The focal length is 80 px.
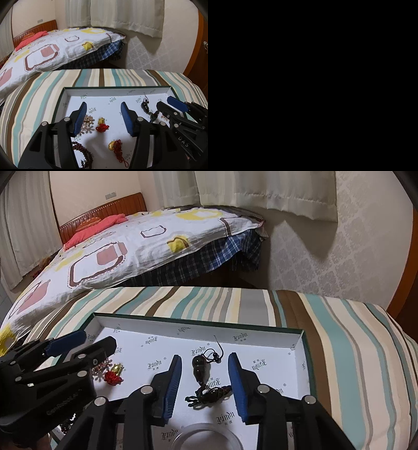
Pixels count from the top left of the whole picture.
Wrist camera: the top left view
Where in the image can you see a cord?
(146, 108)

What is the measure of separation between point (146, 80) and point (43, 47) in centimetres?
67.9

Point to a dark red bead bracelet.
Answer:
(83, 152)

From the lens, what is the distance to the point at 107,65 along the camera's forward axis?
116.3 centimetres

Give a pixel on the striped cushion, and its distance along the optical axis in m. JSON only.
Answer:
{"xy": [39, 93], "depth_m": 0.207}

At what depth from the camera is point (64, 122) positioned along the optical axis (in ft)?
0.222

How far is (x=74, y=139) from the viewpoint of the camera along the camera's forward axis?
12.9 centimetres

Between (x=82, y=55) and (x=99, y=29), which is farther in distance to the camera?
(x=99, y=29)

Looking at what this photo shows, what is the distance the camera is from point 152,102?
197mm

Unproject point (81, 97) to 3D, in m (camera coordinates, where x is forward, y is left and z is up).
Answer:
(0.207, 0.061, -0.037)

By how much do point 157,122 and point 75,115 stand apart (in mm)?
194

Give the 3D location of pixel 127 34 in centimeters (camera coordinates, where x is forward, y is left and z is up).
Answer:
(71.3, -24.8, 52.9)

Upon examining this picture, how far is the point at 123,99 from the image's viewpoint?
0.681 ft

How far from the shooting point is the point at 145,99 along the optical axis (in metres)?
0.205

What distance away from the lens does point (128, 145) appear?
12.3cm

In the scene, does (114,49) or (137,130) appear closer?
(137,130)

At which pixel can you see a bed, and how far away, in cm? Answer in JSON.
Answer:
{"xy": [52, 49], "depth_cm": 42.6}

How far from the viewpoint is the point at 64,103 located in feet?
0.603

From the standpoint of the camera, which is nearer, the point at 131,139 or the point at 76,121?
the point at 76,121

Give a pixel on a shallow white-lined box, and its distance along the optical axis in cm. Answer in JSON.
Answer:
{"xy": [117, 91], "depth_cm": 20.1}

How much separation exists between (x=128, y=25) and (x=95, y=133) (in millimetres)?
850

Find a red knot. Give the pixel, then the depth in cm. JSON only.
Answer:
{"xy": [102, 125], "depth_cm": 14.7}

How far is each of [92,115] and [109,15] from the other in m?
0.877
